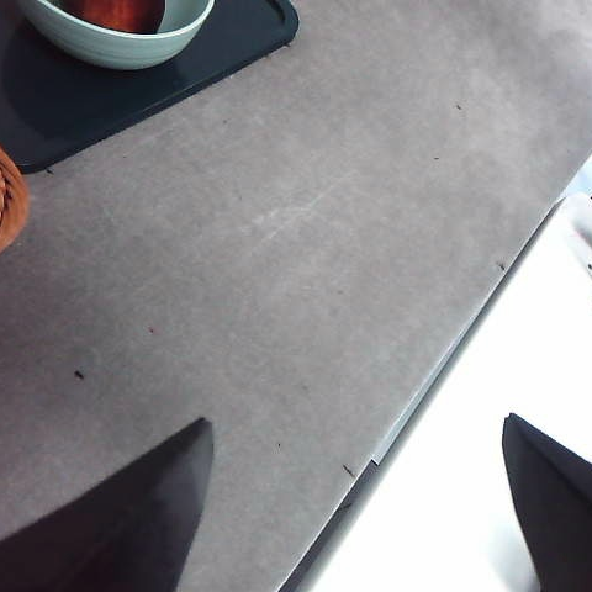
The distance from the gripper fingertips to the bowl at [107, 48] is what?
A. 30.2 centimeters B. 18.3 centimeters
A
